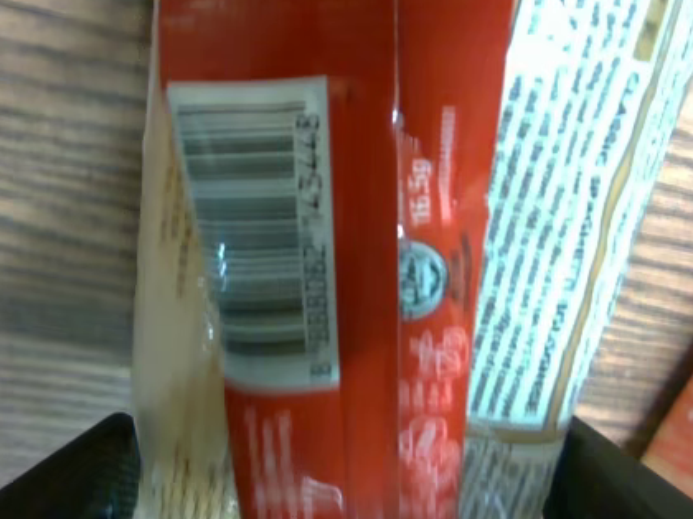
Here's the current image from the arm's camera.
Input: Checking: how far is the spot at 27,33 from the spot at 570,346? [centimetres]
Output: about 10.1 centimetres
Input: what is distance of the spot at 94,383 to the camera
[centimetres]
Output: about 11.0 centimetres
Input: How far away does the spot at 93,246 sit from the point where this was shot? [centimetres]
Output: about 10.2 centimetres
Input: What's the range from the camera to the spot at 27,33? [centimetres]
Output: about 9.0 centimetres
Input: the depth at the spot at 570,346? [centimetres]
Output: about 7.6 centimetres
Input: The spot at 200,480 vs the spot at 60,394, which is nearer the lens?
Output: the spot at 200,480
